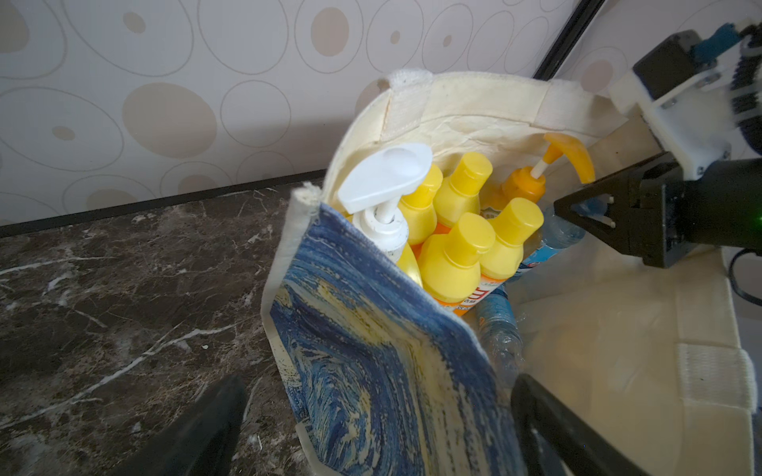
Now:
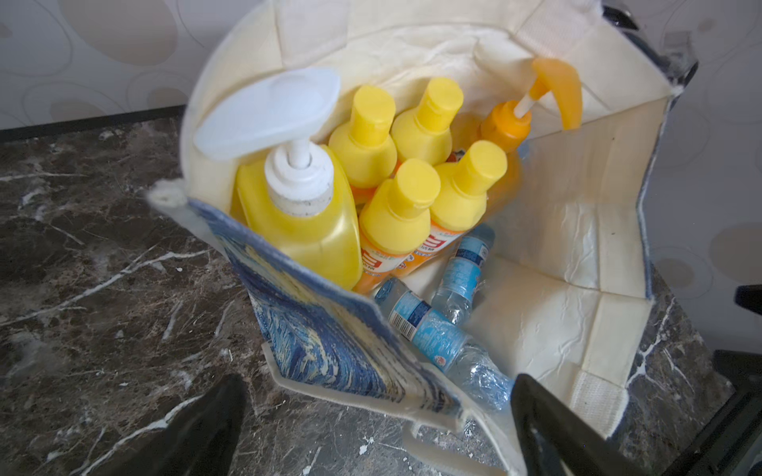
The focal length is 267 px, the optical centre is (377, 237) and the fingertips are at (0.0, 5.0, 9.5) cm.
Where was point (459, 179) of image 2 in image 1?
[501, 230]
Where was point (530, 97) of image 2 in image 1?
[544, 162]
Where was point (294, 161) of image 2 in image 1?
[382, 217]
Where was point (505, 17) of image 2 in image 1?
[521, 109]
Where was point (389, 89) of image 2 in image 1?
[433, 162]
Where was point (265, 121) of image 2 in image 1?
[385, 181]
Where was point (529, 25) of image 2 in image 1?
[540, 113]
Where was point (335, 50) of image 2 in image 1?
[410, 130]
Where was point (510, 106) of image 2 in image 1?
[526, 170]
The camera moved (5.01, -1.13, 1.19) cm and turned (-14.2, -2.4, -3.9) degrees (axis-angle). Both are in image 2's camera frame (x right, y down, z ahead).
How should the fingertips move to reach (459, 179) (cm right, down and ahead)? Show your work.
Same point in image 1: (501, 230)
Lens distortion: small
Without the rotation = (501, 230) rotated by (14.2, 2.4, 3.9) degrees = (522, 171)
Parallax in x = 522 - 459 = 63 px
Pixels from centre = 522 - 377 = 145 px
Depth = (focal length * move right - pixels from centre * move ahead) / parallax = (267 * 5.01 - 145 * 1.19) / 63 = (1337.67 - 172.55) / 63 = 1165.12 / 63 = 18.5 cm
Right of the camera ~ 5.7 cm
Down from the camera ~ -3.8 cm
From the fingertips = (right, down, depth) - fingertips = (5.7, -3.8, 18.5) - (0.0, 5.0, 9.5) = (5.7, -8.8, 9.0) cm
Between the fingers? no
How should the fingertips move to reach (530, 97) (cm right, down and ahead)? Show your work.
Same point in image 1: (544, 162)
Lens distortion: small
Without the rotation = (544, 162) rotated by (14.2, 2.4, 3.9) degrees = (587, 94)
Parallax in x = 587 - 530 = 57 px
Pixels from centre = 587 - 377 = 210 px
Depth = (focal length * move right - pixels from centre * move ahead) / parallax = (267 * 5.01 - 210 * 1.19) / 57 = (1337.67 - 249.9) / 57 = 1087.77 / 57 = 19.1 cm
Right of the camera ~ 11.0 cm
Down from the camera ~ -9.4 cm
From the fingertips = (right, down, depth) - fingertips = (11.0, -9.4, 19.1) - (0.0, 5.0, 9.5) = (11.0, -14.4, 9.6) cm
Between the fingers? no
